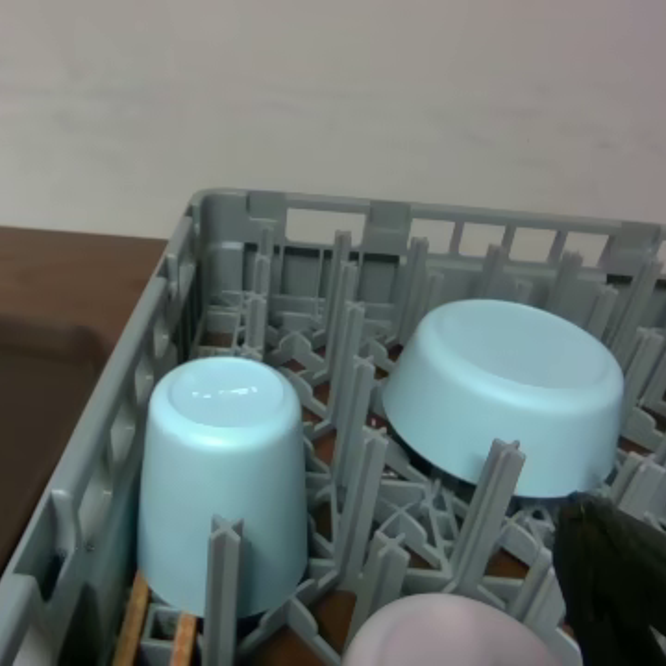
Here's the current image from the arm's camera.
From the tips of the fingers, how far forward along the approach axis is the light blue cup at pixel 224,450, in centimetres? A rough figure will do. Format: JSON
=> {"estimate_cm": 10}
